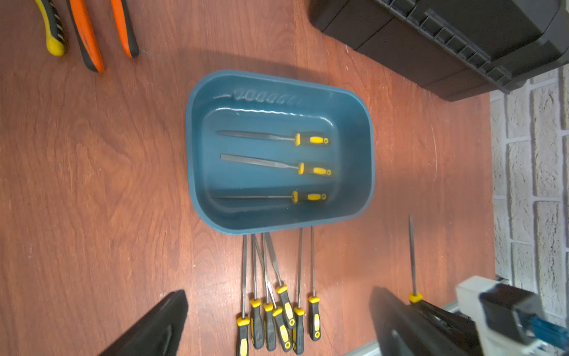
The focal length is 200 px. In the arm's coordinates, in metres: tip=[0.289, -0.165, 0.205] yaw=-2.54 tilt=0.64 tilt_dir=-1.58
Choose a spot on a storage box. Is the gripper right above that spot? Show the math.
Storage box: pixel (188, 147)
Going straight down, the gripper lands at: (234, 236)
Offset right in the image: about -0.046 m
Offset up in the image: about 0.085 m
Image right, in the arm's axes = (cos(yaw), sin(yaw)) = (cos(-2.54), sin(-2.54)) = (-0.824, -0.566)
Image up, in the arm's axes = (-sin(yaw), cos(yaw)) = (0.566, -0.824)
Move = offset right * image right + offset up * image up = -0.046 * (-0.824, -0.566) + 0.085 * (0.566, -0.824) = (0.086, -0.044) m
Target = tip + move = (0.289, -0.165) + (0.086, -0.044) = (0.375, -0.209) m
Length of the move = sqrt(0.086^2 + (-0.044)^2) = 0.097 m
Lined up (within 0.02 m)? 0.097 >= 0.02, so no
